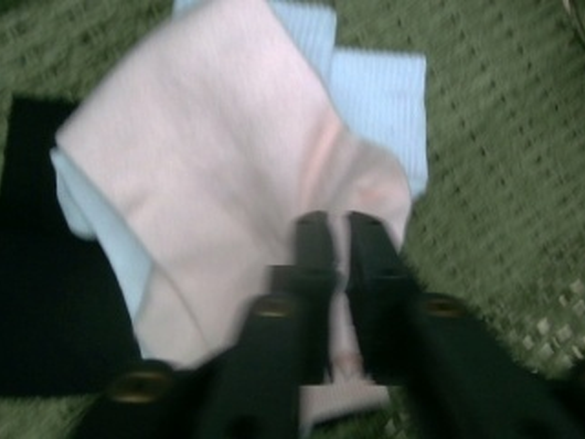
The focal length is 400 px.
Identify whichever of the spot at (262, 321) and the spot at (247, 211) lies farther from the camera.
the spot at (247, 211)

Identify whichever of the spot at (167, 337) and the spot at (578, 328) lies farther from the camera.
the spot at (578, 328)

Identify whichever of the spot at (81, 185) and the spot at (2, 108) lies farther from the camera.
the spot at (2, 108)

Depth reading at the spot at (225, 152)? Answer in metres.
0.125 m

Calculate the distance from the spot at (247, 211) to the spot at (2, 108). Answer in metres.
0.116 m

